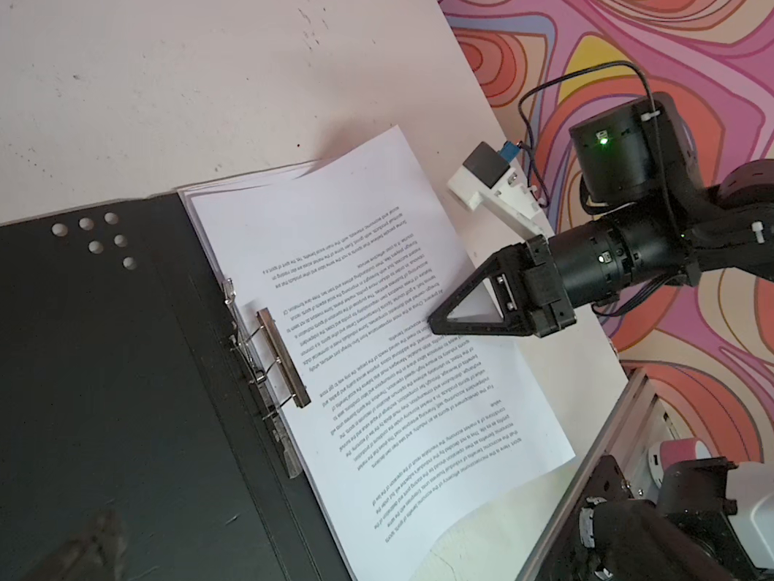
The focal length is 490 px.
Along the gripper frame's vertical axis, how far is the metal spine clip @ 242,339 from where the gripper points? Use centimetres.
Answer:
It's 11.4 centimetres down.
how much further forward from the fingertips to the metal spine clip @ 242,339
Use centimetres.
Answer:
About 22.6 centimetres.
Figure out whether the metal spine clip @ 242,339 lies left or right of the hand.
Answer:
Hmm, left.
